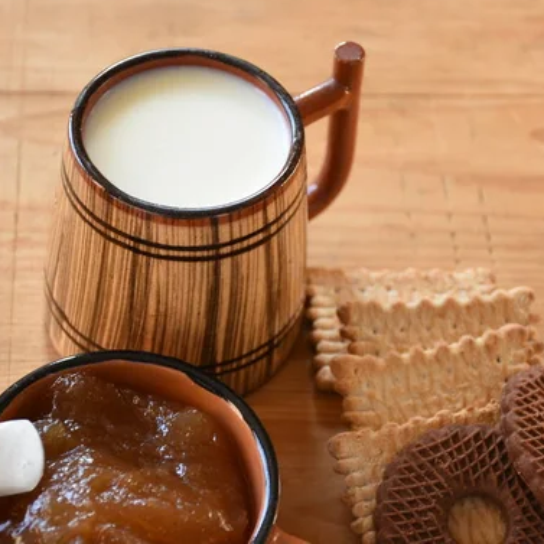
How wide is the wooden mug from the gripper's point of view?
Answer:
100 mm
longest dimension the white milk @ (188, 137)
Answer:
63 mm
What depth would a depth sensor at the camera report for the white milk @ (188, 137)?
Answer:
551 mm
longest dimension the rectangular cracker cookie @ (430, 375)
Answer:
68 mm
Judging from the image, how far is the rectangular cracker cookie @ (430, 375) from the white milk @ (188, 137)?
Answer:
116 mm
Looking at this photo, what's the depth of the wooden mug?
Answer:
527 mm
